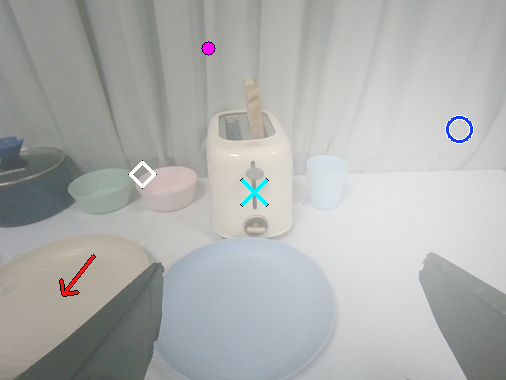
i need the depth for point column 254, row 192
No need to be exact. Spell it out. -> Eighteen inches.
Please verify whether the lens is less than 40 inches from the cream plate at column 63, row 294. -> Yes.
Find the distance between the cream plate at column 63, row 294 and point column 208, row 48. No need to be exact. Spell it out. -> Eighteen inches.
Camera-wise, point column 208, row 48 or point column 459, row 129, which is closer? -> Point column 208, row 48.
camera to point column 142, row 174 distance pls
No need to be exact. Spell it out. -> Twenty-eight inches.
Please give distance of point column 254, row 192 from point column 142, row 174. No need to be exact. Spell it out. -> Fourteen inches.
